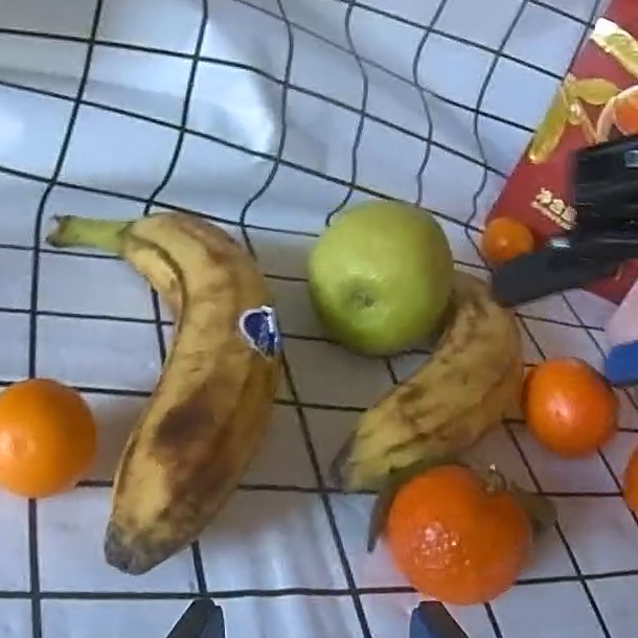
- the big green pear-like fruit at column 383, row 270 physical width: 55 mm
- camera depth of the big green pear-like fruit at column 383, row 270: 282 mm
